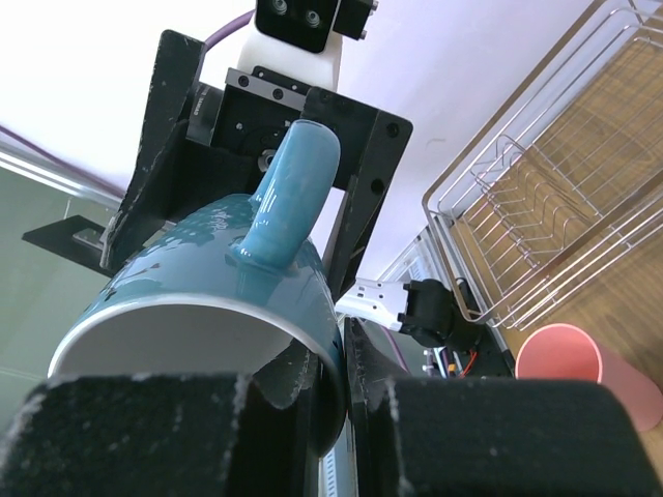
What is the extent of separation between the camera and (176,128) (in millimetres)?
199

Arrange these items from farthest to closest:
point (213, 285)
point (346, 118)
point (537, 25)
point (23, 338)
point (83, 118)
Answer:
point (23, 338), point (83, 118), point (537, 25), point (346, 118), point (213, 285)

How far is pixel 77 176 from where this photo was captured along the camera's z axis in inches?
30.47

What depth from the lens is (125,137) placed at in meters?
0.73

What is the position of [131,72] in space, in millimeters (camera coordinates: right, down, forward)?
(-340, -296, 665)

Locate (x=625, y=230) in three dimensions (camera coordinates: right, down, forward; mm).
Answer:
(363, -27, 503)

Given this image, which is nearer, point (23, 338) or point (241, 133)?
point (241, 133)

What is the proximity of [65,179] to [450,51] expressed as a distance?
0.74 meters

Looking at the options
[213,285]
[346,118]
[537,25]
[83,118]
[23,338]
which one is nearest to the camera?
[213,285]

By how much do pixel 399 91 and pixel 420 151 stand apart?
127mm

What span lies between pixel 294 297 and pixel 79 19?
0.73m

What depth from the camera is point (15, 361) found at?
1436 millimetres

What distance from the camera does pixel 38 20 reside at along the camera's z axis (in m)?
0.61

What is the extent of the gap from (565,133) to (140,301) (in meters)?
0.73

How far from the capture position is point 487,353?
0.61 m

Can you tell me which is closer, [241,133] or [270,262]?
[270,262]

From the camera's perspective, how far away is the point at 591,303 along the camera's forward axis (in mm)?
505

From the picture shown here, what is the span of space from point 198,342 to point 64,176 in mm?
789

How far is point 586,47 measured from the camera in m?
0.61

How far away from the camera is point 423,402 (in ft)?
0.11

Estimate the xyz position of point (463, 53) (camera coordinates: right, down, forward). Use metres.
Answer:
(0.215, -0.334, 0.678)

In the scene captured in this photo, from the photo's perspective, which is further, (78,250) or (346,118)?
(78,250)

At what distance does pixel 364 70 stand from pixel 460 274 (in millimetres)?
397
